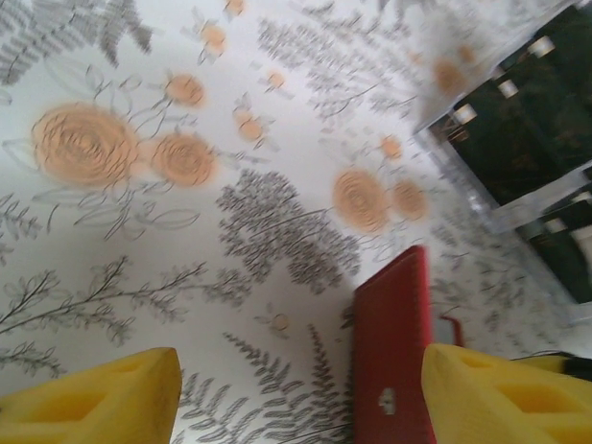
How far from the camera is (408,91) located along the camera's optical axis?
0.943 ft

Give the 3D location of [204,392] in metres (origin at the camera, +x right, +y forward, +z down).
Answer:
(-0.037, 0.152, 0.070)

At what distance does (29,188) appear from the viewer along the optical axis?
0.14m

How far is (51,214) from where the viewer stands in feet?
0.48

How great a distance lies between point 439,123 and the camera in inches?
10.56

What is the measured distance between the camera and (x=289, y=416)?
165mm

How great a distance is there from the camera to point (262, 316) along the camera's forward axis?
0.571 ft

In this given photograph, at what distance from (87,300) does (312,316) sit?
0.10 meters

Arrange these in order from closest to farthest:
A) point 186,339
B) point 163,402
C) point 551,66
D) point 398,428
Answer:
point 163,402, point 398,428, point 186,339, point 551,66

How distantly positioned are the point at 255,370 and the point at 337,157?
0.429ft

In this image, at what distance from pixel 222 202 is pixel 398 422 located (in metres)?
0.12

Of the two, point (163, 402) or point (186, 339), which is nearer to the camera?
point (163, 402)

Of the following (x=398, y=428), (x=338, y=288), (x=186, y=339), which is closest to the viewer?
(x=398, y=428)

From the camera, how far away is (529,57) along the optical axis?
0.25 metres

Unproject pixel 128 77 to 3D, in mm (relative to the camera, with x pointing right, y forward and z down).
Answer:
(-81, 179, -70)

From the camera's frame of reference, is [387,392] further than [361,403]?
No

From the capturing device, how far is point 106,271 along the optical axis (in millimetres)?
148

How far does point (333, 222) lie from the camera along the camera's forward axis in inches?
8.35

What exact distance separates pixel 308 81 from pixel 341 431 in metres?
0.20

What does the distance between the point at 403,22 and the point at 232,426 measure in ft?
1.06

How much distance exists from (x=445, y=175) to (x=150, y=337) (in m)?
0.23

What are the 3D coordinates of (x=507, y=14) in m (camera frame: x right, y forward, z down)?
(0.244, 0.432, -0.240)

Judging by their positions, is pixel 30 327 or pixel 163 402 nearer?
pixel 163 402
